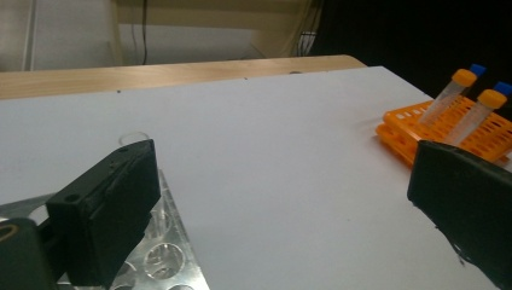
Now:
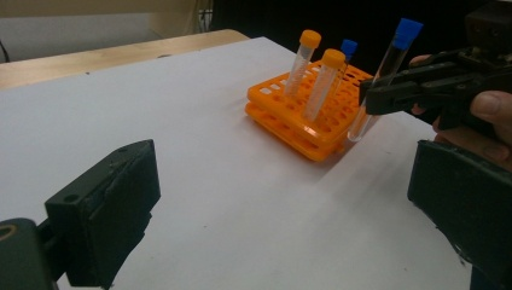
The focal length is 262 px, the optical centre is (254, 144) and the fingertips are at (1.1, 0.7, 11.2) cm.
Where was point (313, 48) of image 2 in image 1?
[464, 86]
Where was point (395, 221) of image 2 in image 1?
out of view
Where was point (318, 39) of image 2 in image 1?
[472, 79]
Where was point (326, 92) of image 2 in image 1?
[471, 130]
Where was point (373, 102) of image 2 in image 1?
out of view
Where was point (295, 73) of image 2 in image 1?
[436, 105]
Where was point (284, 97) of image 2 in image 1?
[419, 125]
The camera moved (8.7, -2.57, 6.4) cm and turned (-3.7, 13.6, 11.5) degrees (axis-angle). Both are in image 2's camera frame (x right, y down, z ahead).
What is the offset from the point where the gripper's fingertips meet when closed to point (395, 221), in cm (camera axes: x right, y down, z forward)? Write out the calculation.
Match in image 1: out of view, so can't triangulate
Depth ≈ 28.2 cm
Right of the camera ≈ 15.3 cm
Down from the camera ≈ 8.4 cm
Offset = (right, down, depth) − fingertips = (15.3, 8.4, 28.2) − (1.1, 0.7, 11.2) = (14.2, 7.7, 17.0) cm
Between the fingers? no
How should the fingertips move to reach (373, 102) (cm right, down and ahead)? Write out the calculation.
Match in image 1: out of view, so can't triangulate
Depth ≈ 21.8 cm
Right of the camera = (x − centre x) × depth ÷ focal length = (373 − 254) × 21.8 ÷ 262 = 9.9 cm
Down from the camera = (y − centre y) × depth ÷ focal length = (102 − 144) × 21.8 ÷ 262 = -3.5 cm
Offset = (right, down, depth) − fingertips = (9.9, -3.5, 21.8) − (1.1, 0.7, 11.2) = (8.8, -4.2, 10.6) cm
Between the fingers? no
